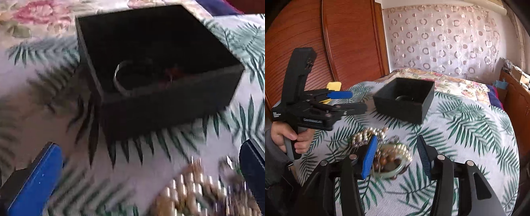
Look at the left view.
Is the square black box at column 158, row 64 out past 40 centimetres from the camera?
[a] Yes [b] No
[b] No
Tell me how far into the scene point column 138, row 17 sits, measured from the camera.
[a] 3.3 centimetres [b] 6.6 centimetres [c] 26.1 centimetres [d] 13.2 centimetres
[c] 26.1 centimetres
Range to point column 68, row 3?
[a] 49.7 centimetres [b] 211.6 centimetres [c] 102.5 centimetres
[c] 102.5 centimetres
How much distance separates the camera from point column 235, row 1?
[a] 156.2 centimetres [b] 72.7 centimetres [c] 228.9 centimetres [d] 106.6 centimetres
[a] 156.2 centimetres
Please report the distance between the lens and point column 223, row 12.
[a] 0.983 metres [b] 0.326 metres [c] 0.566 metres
[a] 0.983 metres
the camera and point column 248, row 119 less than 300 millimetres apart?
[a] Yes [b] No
[a] Yes
